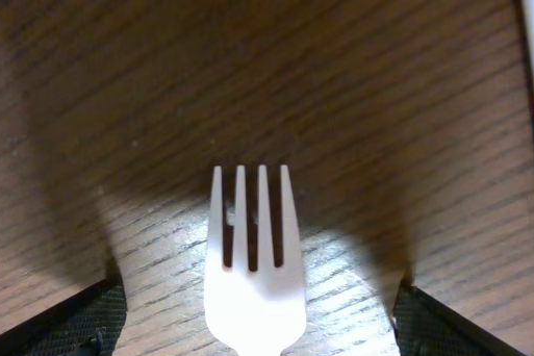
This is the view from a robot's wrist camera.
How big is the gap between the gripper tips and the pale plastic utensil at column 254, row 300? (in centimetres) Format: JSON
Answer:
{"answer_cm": 1.1}
